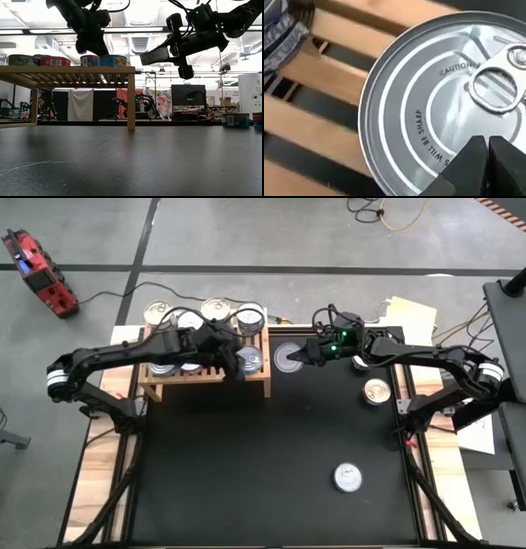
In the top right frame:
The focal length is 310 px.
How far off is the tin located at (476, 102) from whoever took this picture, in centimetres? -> 11.2 centimetres.
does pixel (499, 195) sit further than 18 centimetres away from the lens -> No.
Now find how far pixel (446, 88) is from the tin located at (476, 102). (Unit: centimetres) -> Around 1.2 centimetres, point to point.
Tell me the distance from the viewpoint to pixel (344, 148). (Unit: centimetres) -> Pixel (344, 148) sits about 14.2 centimetres away.
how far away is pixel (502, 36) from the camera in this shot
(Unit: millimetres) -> The depth is 121 millimetres.
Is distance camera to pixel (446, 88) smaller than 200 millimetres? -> Yes.
